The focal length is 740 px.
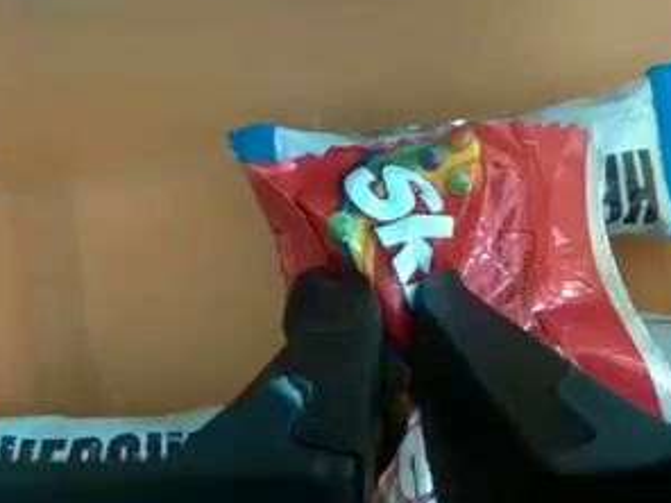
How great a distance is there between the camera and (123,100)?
15.3 centimetres

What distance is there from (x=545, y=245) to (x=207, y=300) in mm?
66

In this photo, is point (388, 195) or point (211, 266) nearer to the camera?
point (388, 195)

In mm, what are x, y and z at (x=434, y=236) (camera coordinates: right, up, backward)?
(14, 2, -106)

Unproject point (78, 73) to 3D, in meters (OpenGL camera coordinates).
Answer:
(-0.055, 0.038, -0.154)

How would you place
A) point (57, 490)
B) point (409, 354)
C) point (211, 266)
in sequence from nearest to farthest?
point (57, 490), point (409, 354), point (211, 266)

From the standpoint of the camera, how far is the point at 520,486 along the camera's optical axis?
6.6 centimetres

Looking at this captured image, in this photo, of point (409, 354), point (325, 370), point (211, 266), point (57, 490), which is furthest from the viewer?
point (211, 266)

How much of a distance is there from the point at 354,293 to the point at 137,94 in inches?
3.19

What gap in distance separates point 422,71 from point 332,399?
0.340 feet

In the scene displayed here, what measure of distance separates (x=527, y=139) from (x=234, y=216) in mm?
60

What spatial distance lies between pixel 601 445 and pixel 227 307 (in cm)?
9.2

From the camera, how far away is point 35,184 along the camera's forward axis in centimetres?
14.8

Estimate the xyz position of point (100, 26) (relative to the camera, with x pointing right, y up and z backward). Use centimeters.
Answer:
(-5.1, 4.9, -15.6)

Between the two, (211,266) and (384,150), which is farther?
(211,266)

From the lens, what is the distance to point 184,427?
12.7 cm

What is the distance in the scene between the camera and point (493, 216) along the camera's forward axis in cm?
10.9

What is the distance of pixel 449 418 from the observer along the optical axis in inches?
3.42

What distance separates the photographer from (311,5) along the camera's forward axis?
0.511ft

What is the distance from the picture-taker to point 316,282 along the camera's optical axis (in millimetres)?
102

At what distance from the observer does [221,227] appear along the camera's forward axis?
0.477 feet

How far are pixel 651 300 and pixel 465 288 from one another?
60 millimetres
